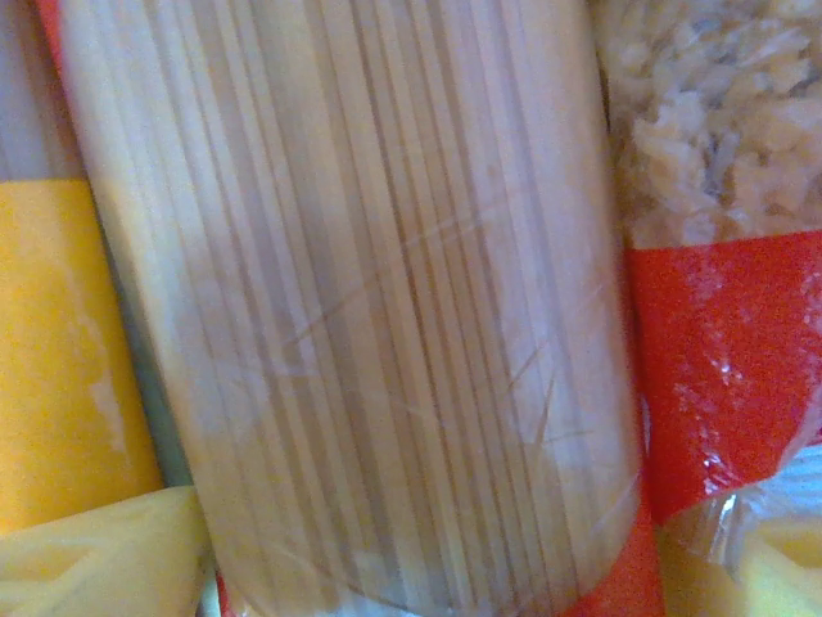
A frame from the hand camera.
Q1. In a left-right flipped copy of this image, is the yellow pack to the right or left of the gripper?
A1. right

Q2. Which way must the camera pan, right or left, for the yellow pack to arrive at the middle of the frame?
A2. left

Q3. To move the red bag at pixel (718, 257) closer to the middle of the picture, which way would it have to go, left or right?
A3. left

